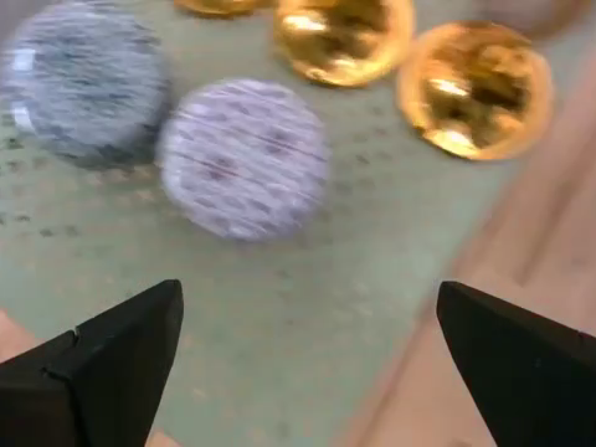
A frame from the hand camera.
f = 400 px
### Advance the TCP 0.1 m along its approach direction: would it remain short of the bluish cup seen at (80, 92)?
no

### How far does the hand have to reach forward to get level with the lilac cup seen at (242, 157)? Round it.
5 cm along the approach axis.

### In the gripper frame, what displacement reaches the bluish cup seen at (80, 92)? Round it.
It's 8 cm left, 5 cm up and 5 cm forward.

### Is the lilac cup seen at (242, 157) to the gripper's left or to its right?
Left, I think.

